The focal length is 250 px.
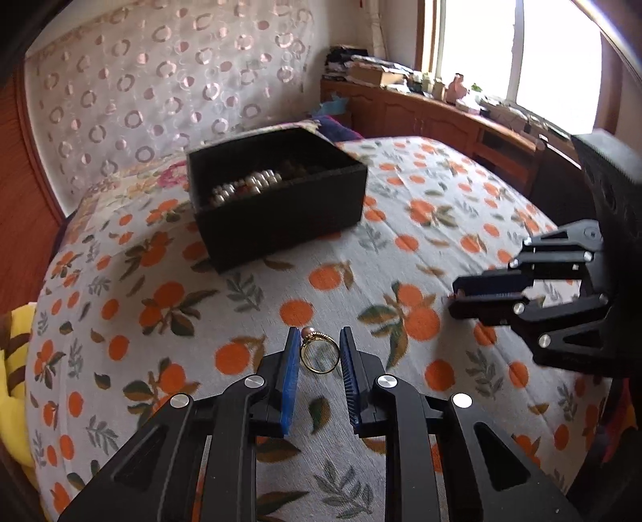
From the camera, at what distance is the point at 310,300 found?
0.161m

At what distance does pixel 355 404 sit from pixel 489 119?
1.691m

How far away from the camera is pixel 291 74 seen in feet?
5.111

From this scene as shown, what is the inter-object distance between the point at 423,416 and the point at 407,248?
15.3 centimetres

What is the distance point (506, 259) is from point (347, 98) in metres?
1.971

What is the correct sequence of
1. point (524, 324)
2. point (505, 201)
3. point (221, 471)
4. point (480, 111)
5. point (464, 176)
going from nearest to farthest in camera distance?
point (221, 471)
point (524, 324)
point (505, 201)
point (464, 176)
point (480, 111)

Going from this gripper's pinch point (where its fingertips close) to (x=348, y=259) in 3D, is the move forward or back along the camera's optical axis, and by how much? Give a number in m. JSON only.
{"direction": "forward", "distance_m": 0.054}

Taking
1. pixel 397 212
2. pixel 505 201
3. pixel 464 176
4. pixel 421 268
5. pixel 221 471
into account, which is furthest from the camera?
pixel 464 176

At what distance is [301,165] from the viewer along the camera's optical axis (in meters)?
0.253

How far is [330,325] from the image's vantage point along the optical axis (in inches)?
5.86

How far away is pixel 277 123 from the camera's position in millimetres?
1843

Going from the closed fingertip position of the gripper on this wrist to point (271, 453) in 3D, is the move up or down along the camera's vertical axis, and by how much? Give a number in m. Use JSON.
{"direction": "down", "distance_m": 0.056}

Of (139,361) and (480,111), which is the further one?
(480,111)

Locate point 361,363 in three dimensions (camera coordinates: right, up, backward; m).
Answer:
(0.016, -0.035, -0.090)

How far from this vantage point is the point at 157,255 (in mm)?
186

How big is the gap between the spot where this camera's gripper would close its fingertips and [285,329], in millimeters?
27

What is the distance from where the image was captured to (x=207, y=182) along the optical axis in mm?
228

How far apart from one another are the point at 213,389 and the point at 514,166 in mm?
1375

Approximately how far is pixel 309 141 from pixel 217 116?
1918mm

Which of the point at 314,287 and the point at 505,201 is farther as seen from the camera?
the point at 505,201

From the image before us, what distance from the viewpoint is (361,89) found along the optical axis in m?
1.447

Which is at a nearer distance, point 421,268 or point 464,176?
point 421,268

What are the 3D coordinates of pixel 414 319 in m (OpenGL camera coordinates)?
(0.061, -0.030, -0.151)

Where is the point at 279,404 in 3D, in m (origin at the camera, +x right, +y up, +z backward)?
(-0.013, -0.043, -0.072)

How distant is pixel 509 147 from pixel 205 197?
1324mm

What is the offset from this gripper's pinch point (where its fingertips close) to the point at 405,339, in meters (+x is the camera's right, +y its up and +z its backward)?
(0.052, -0.006, -0.012)

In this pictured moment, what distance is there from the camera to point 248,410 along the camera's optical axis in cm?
6.6
